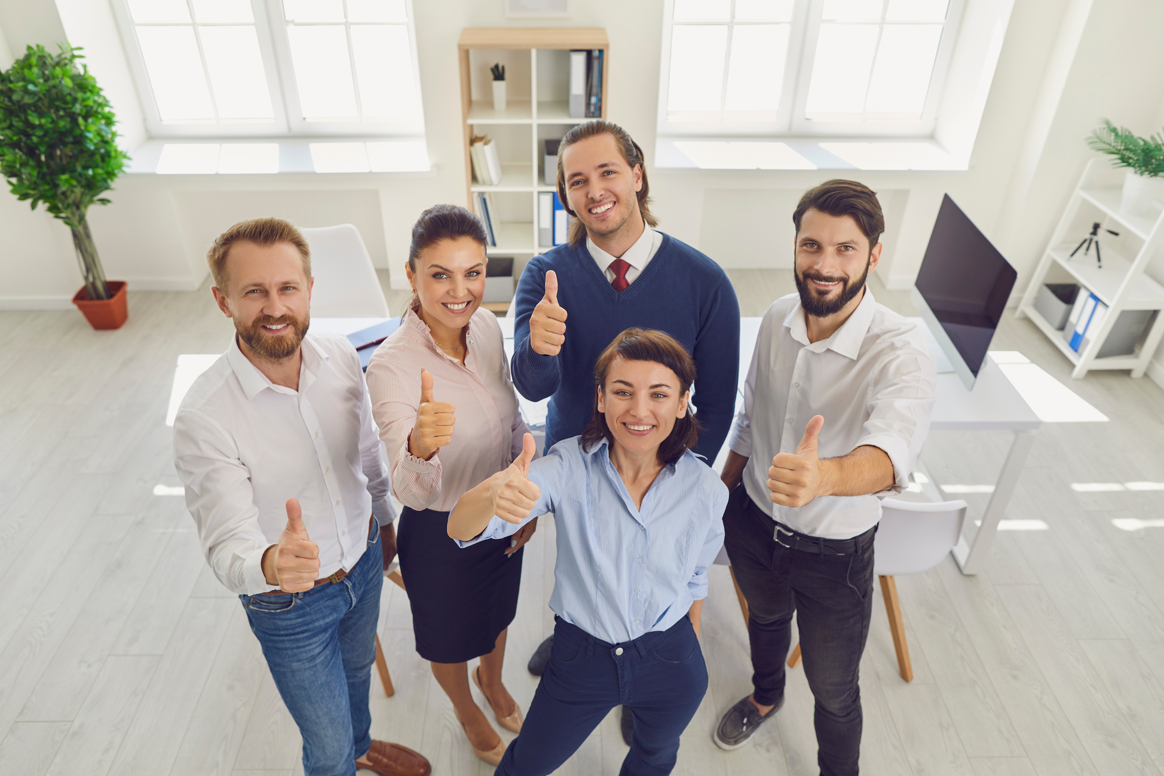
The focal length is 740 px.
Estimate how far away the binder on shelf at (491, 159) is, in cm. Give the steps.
Edges: (488, 138), (497, 184)
Real size ≈ 27.0 cm
Size in the image = sqrt((497 - 488)^2 + (184 - 138)^2) = 47 px
Distance from the camera = focal length * real size / size in the image = 740 * 27.0 / 47 = 425.1 cm
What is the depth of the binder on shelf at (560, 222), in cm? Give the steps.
Edges: (556, 192), (557, 246)
Real size ≈ 32.3 cm
Size in the image = sqrt((557 - 556)^2 + (246 - 192)^2) = 54 px
Distance from the camera = focal length * real size / size in the image = 740 * 32.3 / 54 = 442.6 cm
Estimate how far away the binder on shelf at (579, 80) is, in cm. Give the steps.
Edges: (579, 50), (578, 117)
Real size ≈ 37.0 cm
Size in the image = sqrt((579 - 578)^2 + (117 - 50)^2) = 67 px
Distance from the camera = focal length * real size / size in the image = 740 * 37.0 / 67 = 408.7 cm
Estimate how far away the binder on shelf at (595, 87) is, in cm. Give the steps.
Edges: (595, 49), (593, 117)
Real size ≈ 37.8 cm
Size in the image = sqrt((595 - 593)^2 + (117 - 49)^2) = 68 px
Distance from the camera = focal length * real size / size in the image = 740 * 37.8 / 68 = 411.4 cm
